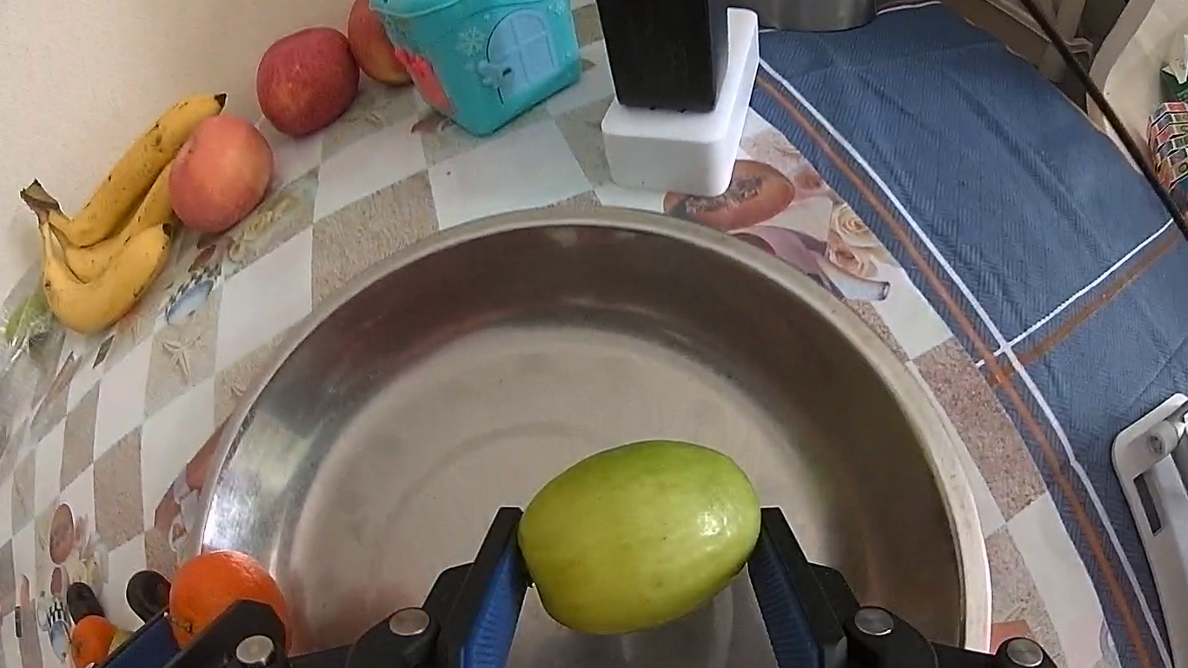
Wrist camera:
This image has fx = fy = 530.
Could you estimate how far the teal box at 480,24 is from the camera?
7.2 inches
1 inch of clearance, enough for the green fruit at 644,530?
no
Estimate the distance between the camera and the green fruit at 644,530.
3.7 inches
